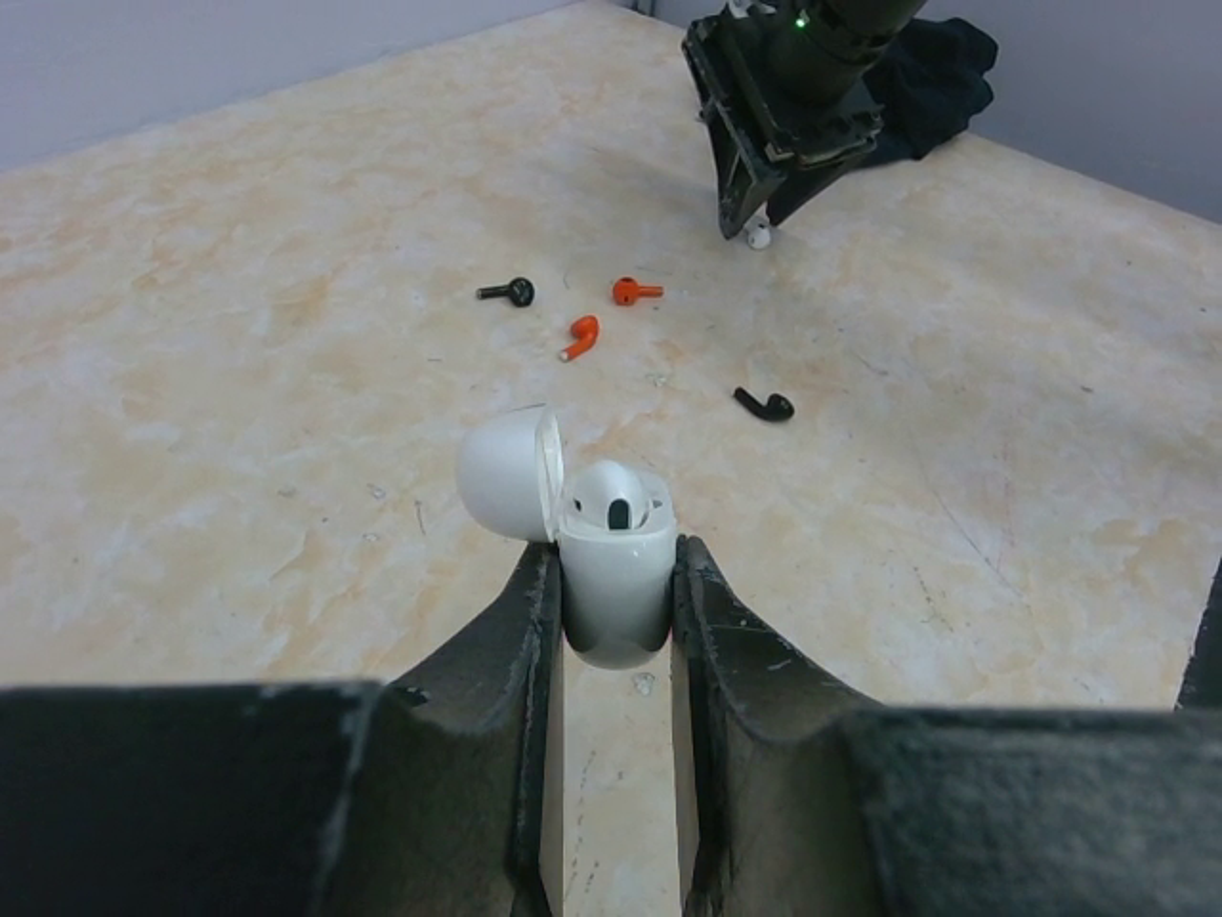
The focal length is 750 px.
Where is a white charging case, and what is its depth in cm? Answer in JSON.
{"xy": [608, 516], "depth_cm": 12.3}
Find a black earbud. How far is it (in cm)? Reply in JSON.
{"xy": [778, 409], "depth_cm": 37.7}
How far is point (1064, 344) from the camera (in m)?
0.45
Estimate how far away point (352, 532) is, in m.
0.32
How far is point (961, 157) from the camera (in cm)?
61.0
